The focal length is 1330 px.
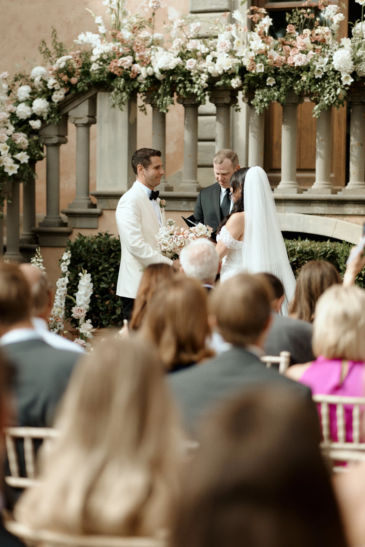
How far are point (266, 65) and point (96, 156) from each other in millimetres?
4452

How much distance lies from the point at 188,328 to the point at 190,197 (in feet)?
28.4

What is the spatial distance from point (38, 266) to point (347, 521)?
924 centimetres

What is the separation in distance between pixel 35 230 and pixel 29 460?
34.3 feet

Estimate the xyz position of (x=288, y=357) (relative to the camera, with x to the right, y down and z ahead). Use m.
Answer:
(0.44, 0.35, 5.52)

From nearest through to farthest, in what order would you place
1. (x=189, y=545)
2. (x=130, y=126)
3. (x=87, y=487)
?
1. (x=189, y=545)
2. (x=87, y=487)
3. (x=130, y=126)

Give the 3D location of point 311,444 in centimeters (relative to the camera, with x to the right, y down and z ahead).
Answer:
(20, 26, 205)

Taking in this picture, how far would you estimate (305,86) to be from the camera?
472 inches

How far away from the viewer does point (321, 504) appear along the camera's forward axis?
195 centimetres

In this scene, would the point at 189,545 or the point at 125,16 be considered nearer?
the point at 189,545

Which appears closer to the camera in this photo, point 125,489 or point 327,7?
point 125,489

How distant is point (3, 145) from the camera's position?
13.2m

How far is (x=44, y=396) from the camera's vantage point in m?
4.39

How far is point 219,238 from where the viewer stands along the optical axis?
32.9 ft

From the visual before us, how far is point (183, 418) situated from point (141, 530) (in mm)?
1481

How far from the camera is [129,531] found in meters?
2.71

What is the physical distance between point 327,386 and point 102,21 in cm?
873

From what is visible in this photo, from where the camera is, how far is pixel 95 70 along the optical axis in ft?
43.1

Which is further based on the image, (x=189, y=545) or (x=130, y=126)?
(x=130, y=126)

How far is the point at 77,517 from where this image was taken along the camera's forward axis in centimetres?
263

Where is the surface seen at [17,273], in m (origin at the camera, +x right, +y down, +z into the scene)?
(-0.61, 0.00, 4.92)

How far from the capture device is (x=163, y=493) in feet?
9.04

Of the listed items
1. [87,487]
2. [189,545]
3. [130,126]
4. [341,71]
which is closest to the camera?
[189,545]
